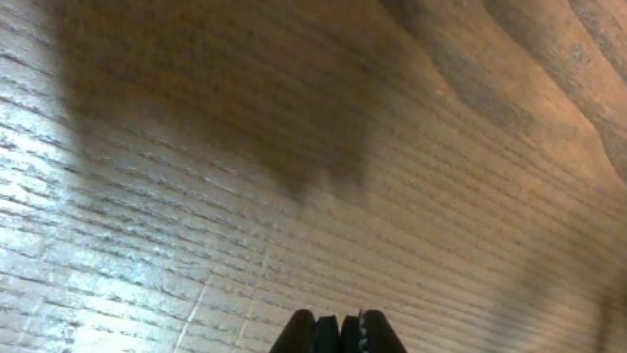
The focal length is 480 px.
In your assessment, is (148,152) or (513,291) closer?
(148,152)

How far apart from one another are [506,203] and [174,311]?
0.097 meters

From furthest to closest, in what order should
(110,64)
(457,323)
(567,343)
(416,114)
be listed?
(567,343) → (457,323) → (416,114) → (110,64)

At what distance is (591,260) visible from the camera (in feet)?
0.528

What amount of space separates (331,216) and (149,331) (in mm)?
53

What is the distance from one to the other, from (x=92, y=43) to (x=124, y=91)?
0.010m

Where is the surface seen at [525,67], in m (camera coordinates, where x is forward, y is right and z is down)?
(0.121, 0.056, -0.029)

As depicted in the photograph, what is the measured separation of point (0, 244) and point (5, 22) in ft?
0.148

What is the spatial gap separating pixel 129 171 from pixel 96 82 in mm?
19

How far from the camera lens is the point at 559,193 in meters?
0.143

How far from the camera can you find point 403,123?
0.383ft

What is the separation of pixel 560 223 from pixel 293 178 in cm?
9.3

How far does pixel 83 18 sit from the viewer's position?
8.8 cm

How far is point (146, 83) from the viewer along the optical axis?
3.78 inches

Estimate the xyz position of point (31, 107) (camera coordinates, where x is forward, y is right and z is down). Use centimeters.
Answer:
(9.2, -5.3, -1.3)

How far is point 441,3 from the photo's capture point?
107mm

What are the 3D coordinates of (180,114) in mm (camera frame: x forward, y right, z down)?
(100, -28, -13)

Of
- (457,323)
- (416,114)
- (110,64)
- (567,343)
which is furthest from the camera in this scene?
(567,343)

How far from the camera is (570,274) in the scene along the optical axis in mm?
161

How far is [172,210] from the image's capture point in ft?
0.356

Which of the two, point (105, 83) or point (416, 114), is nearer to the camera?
point (105, 83)

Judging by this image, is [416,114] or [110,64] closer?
[110,64]

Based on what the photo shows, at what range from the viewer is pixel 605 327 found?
18.1 cm
